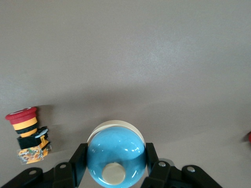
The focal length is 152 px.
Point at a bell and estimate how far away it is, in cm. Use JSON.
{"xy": [115, 158], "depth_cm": 12.9}
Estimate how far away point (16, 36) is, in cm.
22.4
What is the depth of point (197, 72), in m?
0.23
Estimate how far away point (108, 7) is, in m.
0.22
